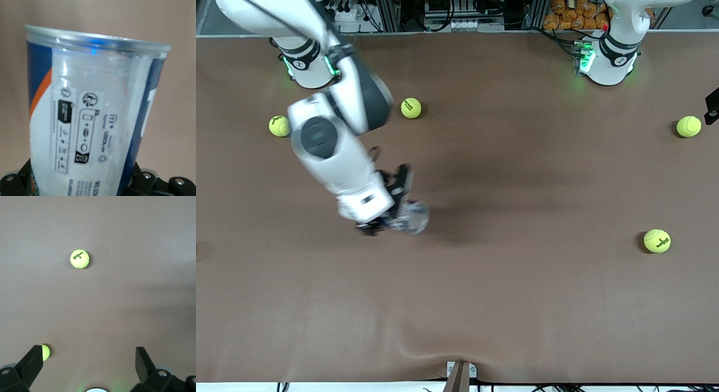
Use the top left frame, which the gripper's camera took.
Pointing the fingers straight at the tennis can at (92, 110) calls for a shift of 0.010 m right and 0.064 m up.
